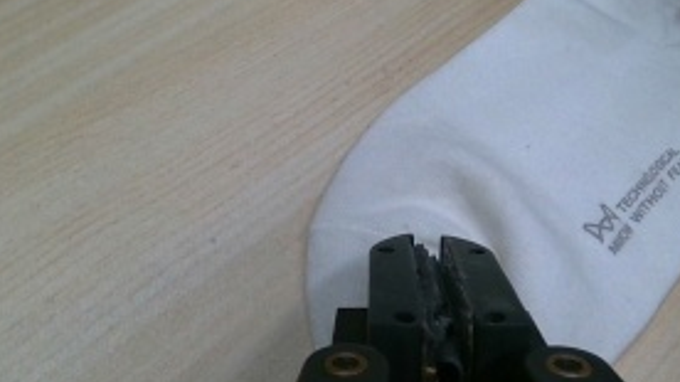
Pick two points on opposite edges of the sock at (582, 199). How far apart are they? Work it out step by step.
Real span: about 8.1 cm
Endpoints: (439, 72), (673, 280)
Span in pixels = sqrt((673 - 439)^2 + (280 - 72)^2) = 313 px
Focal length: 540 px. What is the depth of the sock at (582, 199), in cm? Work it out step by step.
Distance = focal length * real span / span in pixels = 540 * 8.1 / 313 = 14.0 cm
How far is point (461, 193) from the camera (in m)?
0.130
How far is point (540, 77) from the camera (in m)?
0.149
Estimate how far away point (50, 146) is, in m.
0.118
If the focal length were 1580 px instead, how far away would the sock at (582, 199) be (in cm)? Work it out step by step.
Distance = focal length * real span / span in pixels = 1580 * 8.1 / 313 = 40.9 cm
